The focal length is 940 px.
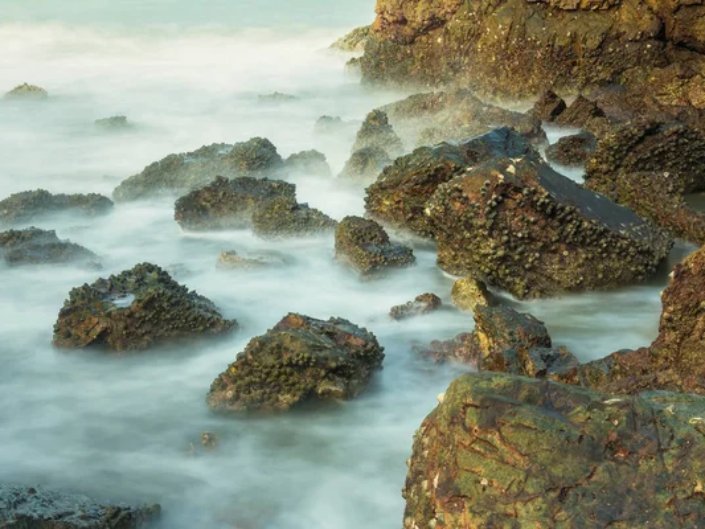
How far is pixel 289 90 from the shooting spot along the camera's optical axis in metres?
19.3

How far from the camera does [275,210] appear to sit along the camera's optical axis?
394 inches

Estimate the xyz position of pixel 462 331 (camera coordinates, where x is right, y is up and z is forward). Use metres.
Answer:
(0.86, -0.52, 7.33)

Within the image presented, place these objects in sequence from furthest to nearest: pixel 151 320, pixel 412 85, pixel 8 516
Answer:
pixel 412 85, pixel 151 320, pixel 8 516

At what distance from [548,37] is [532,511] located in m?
12.2

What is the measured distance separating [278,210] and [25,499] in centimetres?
573

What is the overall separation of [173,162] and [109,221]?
146 cm

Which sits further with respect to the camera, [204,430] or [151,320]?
[151,320]

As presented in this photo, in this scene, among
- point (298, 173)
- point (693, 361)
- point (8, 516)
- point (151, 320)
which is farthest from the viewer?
point (298, 173)

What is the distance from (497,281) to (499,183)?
2.72ft

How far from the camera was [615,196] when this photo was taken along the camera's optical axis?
9421mm

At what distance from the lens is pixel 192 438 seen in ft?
19.1

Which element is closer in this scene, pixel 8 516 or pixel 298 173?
pixel 8 516

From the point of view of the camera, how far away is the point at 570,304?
25.2 ft

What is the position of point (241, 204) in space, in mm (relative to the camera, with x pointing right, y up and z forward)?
(-1236, 669, 10461)

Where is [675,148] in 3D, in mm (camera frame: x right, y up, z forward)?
(3512, 1259, 10205)

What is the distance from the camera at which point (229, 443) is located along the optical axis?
5688mm

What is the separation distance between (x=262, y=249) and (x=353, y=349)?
11.8 feet

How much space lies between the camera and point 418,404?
617 cm

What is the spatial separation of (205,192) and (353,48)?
38.4 ft

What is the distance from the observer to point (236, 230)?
10.4 meters

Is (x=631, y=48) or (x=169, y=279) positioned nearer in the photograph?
(x=169, y=279)

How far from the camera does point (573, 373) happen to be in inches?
222
